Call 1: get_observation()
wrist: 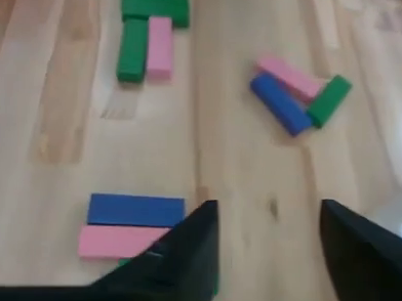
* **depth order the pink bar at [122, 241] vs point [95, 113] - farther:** point [95, 113]
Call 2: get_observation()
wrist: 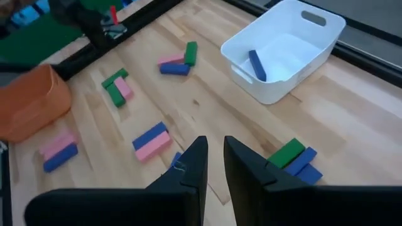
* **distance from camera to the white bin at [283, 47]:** 46cm
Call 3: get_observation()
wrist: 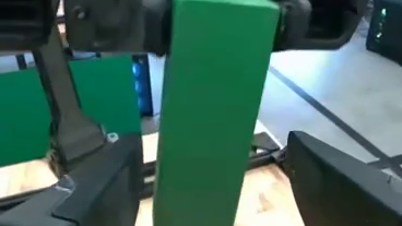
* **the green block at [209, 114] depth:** 9cm
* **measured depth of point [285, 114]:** 246cm
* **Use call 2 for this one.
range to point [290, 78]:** 35cm
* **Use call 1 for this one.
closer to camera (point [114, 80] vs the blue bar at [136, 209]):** the blue bar at [136, 209]
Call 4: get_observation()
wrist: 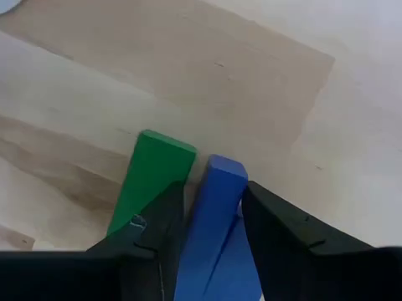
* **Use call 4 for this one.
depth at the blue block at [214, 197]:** 10cm
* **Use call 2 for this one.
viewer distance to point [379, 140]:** 31cm
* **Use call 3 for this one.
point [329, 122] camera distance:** 236cm
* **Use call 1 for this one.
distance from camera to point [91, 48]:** 36cm
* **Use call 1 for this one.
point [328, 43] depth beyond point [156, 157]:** 10cm
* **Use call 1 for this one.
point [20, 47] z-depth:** 35cm
